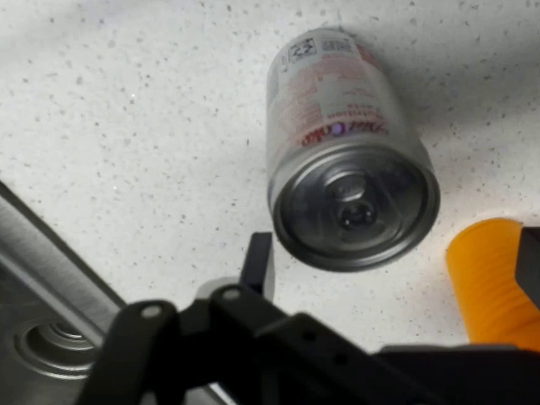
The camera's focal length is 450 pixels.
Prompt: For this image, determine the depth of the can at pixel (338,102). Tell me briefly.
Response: Estimated at 0.147 m.

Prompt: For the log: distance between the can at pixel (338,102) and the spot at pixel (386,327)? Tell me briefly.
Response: About 0.245 m.

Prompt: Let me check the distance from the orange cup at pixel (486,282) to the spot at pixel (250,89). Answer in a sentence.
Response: The distance is about 0.169 m.

